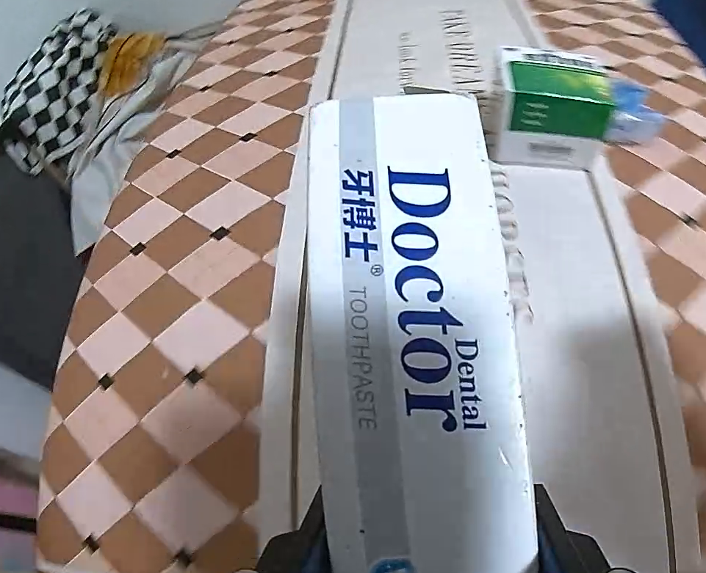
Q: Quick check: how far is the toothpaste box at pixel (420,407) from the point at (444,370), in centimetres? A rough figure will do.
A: 1
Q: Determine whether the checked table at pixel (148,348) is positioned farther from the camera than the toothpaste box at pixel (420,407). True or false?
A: true
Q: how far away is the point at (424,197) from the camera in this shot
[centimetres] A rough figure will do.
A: 10
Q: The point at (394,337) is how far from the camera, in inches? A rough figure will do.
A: 4
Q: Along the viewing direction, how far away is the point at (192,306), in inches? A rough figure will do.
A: 14
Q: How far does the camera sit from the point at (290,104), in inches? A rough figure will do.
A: 18
